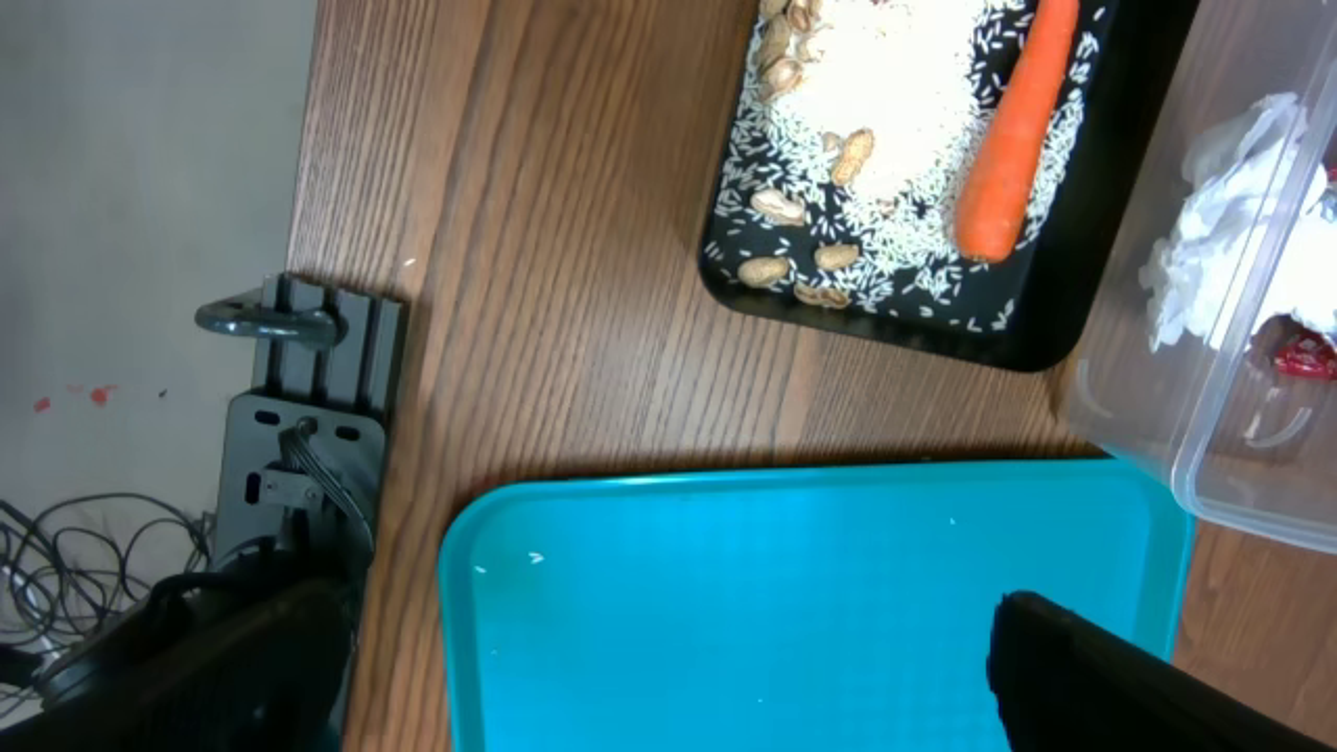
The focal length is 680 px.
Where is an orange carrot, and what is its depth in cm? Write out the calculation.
Pixel: (995, 197)
Edges: (994, 121), (1046, 136)
Size in the image = sqrt((1046 - 994)**2 + (136 - 121)**2) = 54 px
True size ~ 2.5 cm
Depth = focal length * true size / size in the image = 680 * 2.5 / 54 = 31.5 cm
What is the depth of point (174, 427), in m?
1.118
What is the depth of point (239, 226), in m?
1.053
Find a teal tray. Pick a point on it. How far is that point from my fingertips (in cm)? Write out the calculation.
Where the fingertips would meet: pixel (664, 618), depth ~ 9.5 cm
Teal tray: pixel (736, 613), depth ~ 37.8 cm
Ahead = object depth - fingertip depth = 37.8 - 9.5 = 28.3 cm
Right of the fingertips ~ 3.7 cm
Down from the fingertips ~ 9.7 cm
Total distance = sqrt(ahead**2 + right**2 + down**2) = sqrt(28.3**2 + 3.7**2 + 9.7**2) = 30.1 cm
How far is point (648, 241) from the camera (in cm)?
32.8
